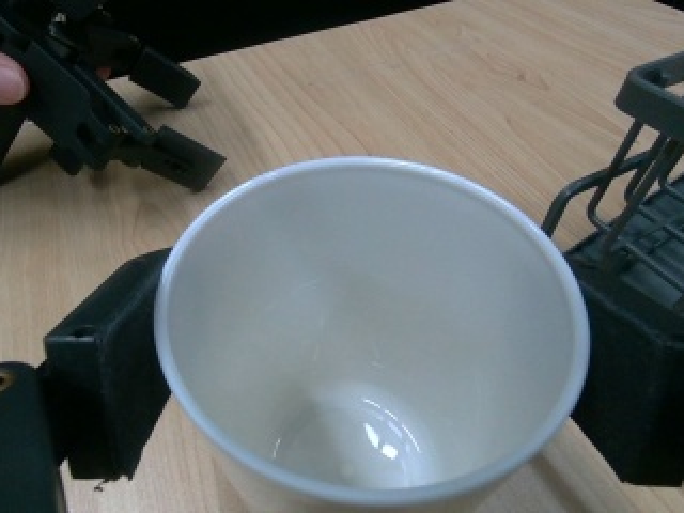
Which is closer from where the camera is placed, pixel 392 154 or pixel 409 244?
pixel 409 244

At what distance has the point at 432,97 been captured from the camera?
0.32m

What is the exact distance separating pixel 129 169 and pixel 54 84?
82mm

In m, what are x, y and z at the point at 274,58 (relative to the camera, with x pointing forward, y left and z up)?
(0.360, 0.053, 0.155)

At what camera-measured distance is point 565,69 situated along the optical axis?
0.35 metres

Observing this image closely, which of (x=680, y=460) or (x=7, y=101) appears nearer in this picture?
(x=680, y=460)

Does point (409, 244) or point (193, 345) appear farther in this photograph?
point (409, 244)

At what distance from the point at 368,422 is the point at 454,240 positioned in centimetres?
7.1

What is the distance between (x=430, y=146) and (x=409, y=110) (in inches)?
1.64

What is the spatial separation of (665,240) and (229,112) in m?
0.25

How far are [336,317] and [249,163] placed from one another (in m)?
0.17

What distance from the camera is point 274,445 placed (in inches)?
5.16

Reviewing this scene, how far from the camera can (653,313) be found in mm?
74

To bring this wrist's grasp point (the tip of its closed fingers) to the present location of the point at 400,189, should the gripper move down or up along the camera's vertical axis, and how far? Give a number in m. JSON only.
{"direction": "up", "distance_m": 0.020}

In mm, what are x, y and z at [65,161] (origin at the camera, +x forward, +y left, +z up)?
(224, 140, 48)

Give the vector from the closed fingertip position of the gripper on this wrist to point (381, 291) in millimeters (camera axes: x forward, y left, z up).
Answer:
(8, -10, -3)

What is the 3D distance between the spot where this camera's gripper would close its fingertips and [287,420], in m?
0.05

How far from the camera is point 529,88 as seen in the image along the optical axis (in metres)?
0.33

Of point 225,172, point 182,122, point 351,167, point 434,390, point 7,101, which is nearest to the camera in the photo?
point 351,167

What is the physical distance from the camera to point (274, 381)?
12.7 cm

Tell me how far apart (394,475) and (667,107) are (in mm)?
119

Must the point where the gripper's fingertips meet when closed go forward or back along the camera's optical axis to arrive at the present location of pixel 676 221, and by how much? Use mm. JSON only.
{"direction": "forward", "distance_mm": 73}

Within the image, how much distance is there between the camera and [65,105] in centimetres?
19.0

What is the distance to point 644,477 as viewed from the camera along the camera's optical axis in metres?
0.07

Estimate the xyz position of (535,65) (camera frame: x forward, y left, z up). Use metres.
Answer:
(0.357, -0.144, 0.143)

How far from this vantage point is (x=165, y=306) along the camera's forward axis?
0.239 ft

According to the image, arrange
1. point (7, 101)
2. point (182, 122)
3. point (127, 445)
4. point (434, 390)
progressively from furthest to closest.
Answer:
1. point (182, 122)
2. point (7, 101)
3. point (434, 390)
4. point (127, 445)
